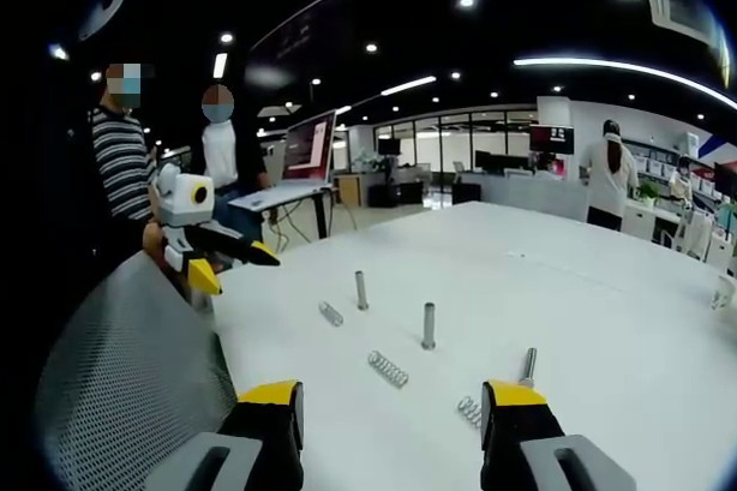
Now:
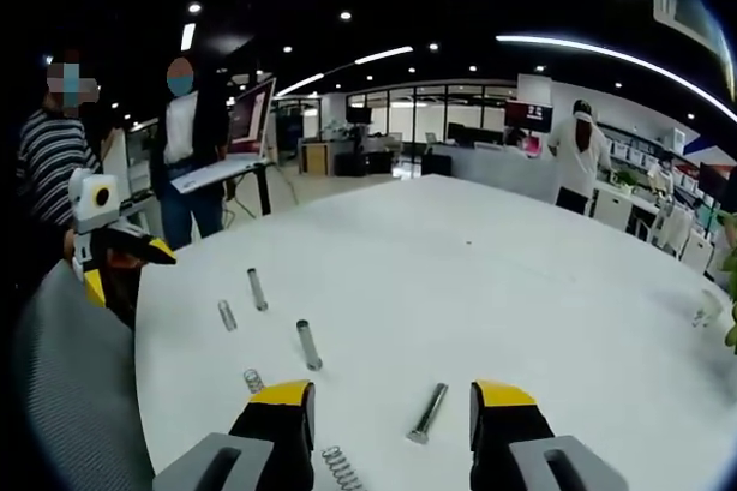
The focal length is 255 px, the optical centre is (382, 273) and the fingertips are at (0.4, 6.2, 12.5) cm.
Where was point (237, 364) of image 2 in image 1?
[353, 350]
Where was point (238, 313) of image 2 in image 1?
[342, 312]
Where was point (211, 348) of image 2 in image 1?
[320, 341]
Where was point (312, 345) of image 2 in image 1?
[432, 326]
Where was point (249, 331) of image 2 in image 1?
[355, 326]
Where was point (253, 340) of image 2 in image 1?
[363, 332]
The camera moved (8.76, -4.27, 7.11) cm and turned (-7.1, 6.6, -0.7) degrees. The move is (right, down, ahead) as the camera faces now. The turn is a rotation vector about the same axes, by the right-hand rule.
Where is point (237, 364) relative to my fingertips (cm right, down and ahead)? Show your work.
In image 1: (353, 350)
Lens distortion: too large to triangulate
Depth ≈ 23.2 cm
Right of the camera ≈ -15.9 cm
Down from the camera ≈ 9.9 cm
Offset = (right, down, depth) − fingertips = (-15.9, 9.9, 23.2) − (0.4, 6.2, 12.5) = (-16.3, 3.7, 10.7) cm
Between the fingers? no
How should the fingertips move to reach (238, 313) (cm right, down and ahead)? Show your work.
In image 1: (342, 312)
Lens distortion: too large to triangulate
Depth ≈ 30.4 cm
Right of the camera ≈ -19.7 cm
Down from the camera ≈ 5.5 cm
Offset = (right, down, depth) − fingertips = (-19.7, 5.5, 30.4) − (0.4, 6.2, 12.5) = (-20.1, -0.7, 17.9) cm
Between the fingers? no
